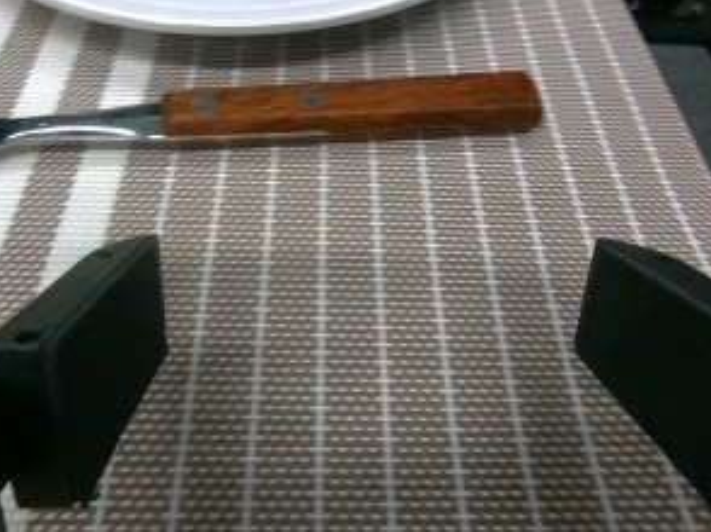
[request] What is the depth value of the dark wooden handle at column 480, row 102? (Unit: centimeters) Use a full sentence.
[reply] The estimated depth of the dark wooden handle at column 480, row 102 from the camera is 13.6 cm.
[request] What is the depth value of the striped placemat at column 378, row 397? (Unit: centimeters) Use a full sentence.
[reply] The estimated depth of the striped placemat at column 378, row 397 from the camera is 10.3 cm.
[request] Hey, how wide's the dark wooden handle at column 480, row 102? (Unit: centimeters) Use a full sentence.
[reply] A gripper closing on the dark wooden handle at column 480, row 102 needs an opening of about 1.4 cm.
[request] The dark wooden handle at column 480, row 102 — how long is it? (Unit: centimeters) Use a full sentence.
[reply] A ruler laid along the dark wooden handle at column 480, row 102 would read about 9.6 cm.
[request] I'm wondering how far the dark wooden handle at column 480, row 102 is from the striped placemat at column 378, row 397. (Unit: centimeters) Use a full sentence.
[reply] distance from the striped placemat at column 378, row 397 to the dark wooden handle at column 480, row 102 is roughly 8.0 cm
